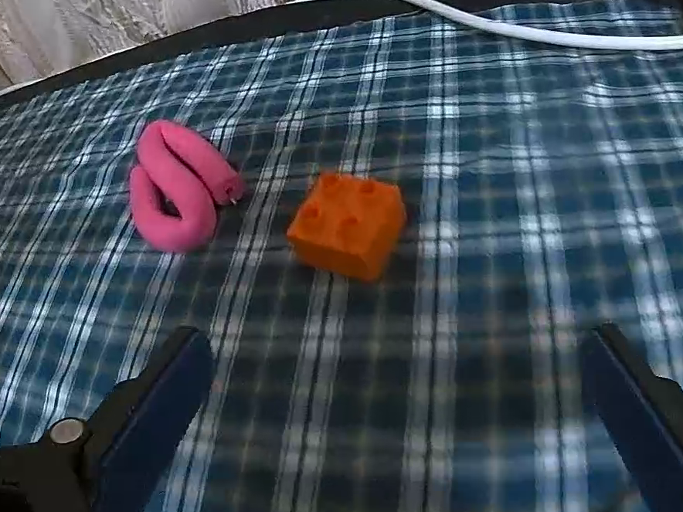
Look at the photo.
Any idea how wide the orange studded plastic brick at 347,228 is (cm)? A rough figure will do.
About 4cm
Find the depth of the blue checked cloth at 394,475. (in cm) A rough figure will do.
About 12cm
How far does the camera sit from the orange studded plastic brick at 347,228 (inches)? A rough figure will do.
About 6in
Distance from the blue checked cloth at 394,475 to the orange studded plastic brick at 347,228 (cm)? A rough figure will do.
About 8cm
